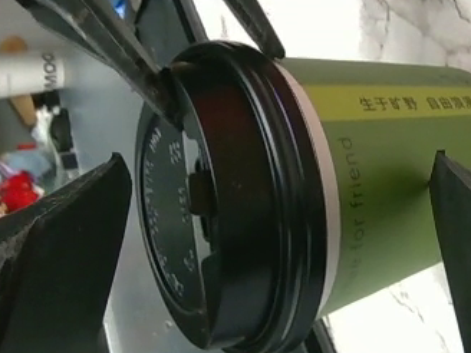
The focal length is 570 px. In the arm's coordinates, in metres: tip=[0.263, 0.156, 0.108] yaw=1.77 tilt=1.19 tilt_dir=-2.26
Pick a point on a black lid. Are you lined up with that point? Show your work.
Black lid: pixel (237, 178)
Where the gripper would land, going straight down: (278, 176)
Error right in the image ≈ 0.014 m (measured parallel to the ground, though from here the point appears left of the landing spot)
Error up in the image ≈ 0.004 m
Image right, in the arm's axes = (cos(yaw), sin(yaw)) = (cos(1.77), sin(1.77)) = (-0.198, 0.980)
Image up, in the arm's axes = (-sin(yaw), cos(yaw)) = (-0.980, -0.198)
Move = error right × image right + error up × image up = 0.014 × (-0.198, 0.980) + 0.004 × (-0.980, -0.198) = (-0.007, 0.013) m
Target = tip + move = (0.263, 0.156) + (-0.007, 0.013) = (0.256, 0.169) m
Distance to move = √((-0.007)² + 0.013²) = 0.015 m
Lined up (within 0.02 m)? 0.015 < 0.02, so yes
